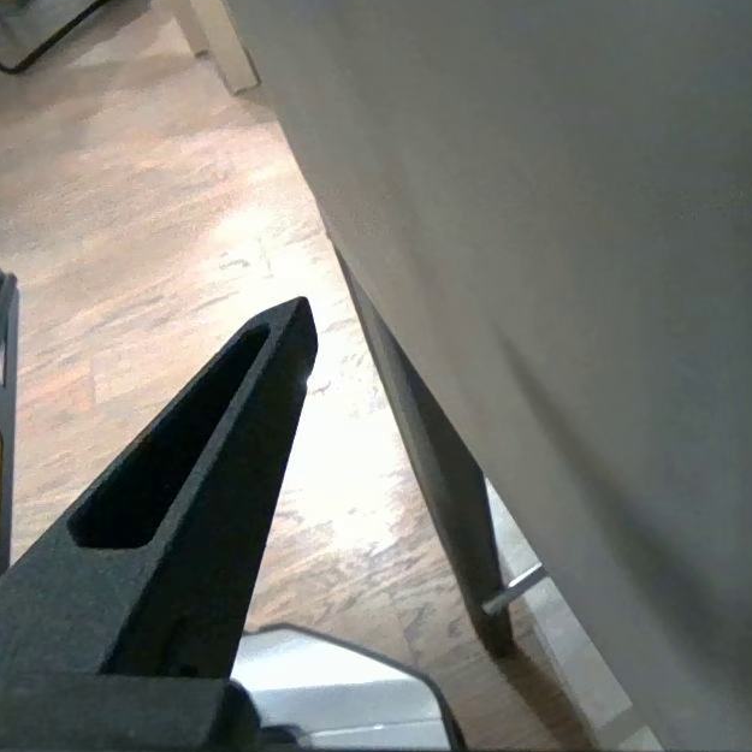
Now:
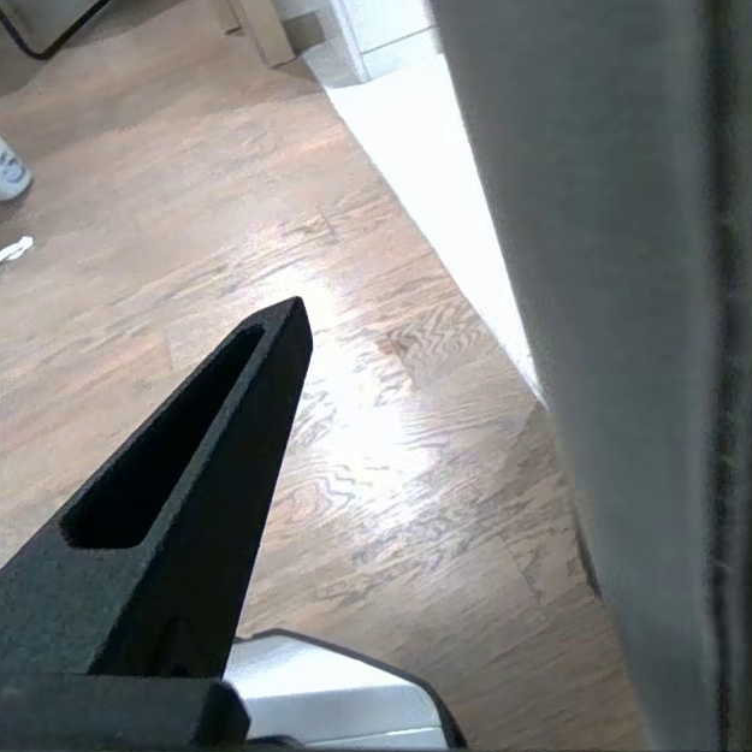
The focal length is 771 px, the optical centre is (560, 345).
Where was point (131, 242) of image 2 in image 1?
[73, 267]
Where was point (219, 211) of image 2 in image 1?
[162, 239]
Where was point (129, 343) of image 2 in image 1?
[57, 371]
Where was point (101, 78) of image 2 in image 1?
[67, 96]
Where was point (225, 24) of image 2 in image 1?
[194, 46]
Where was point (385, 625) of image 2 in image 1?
hidden
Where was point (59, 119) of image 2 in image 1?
[21, 136]
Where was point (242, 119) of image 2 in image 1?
[197, 145]
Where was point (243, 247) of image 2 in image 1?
[180, 277]
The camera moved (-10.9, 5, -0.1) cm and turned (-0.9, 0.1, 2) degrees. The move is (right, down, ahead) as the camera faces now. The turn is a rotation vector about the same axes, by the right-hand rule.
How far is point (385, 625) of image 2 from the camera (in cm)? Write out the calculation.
Match in image 1: hidden, so can't triangulate
Depth by eye ≈ 77.3 cm
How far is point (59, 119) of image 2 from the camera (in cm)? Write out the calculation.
Match in image 1: (21, 136)
Lens distortion: too large to triangulate
Depth by eye ≈ 166.4 cm
